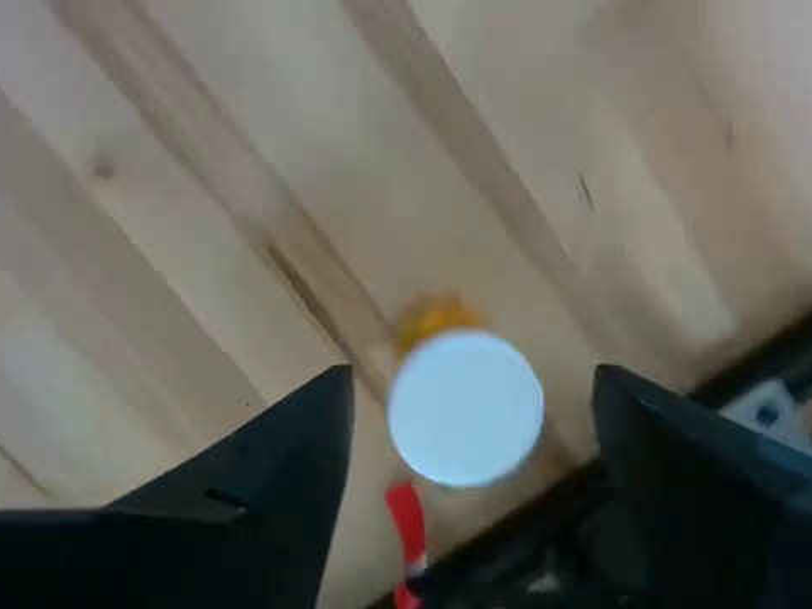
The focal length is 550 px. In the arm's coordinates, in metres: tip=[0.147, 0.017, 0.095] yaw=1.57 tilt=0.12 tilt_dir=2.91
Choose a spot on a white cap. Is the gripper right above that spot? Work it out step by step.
White cap: at (466, 406)
Going straight down, the gripper lands at: (470, 337)
Gap right in the image ≈ -0.001 m
Gap up in the image ≈ -0.020 m
Image right, in the arm's axes = (cos(yaw), sin(yaw)) = (cos(1.57), sin(1.57)) = (0.001, 1.000)
Image up, in the arm's axes = (-sin(yaw), cos(yaw)) = (-1.000, 0.001)
Move = gap right · image right + gap up · image up = -0.001 · (0.001, 1.000) + (-0.020) · (-1.000, 0.001) = (0.020, -0.001) m
Target = tip + move = (0.147, 0.017) + (0.020, -0.001) = (0.167, 0.016) m
Length of the move = √(0.020² + (-0.001)²) = 0.02002 m
Lined up (within 0.02 m)? 0.02002 ≥ 0.02, so no
